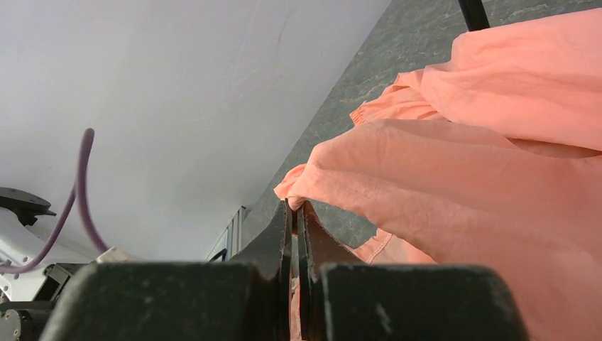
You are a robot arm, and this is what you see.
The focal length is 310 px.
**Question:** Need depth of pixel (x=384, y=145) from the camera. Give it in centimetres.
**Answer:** 16.1 cm

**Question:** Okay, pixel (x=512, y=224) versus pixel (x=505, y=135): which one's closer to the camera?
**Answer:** pixel (x=512, y=224)

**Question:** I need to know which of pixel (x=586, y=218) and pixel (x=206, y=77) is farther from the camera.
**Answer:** pixel (x=206, y=77)

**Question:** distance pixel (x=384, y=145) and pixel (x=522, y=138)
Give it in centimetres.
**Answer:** 10.4 cm

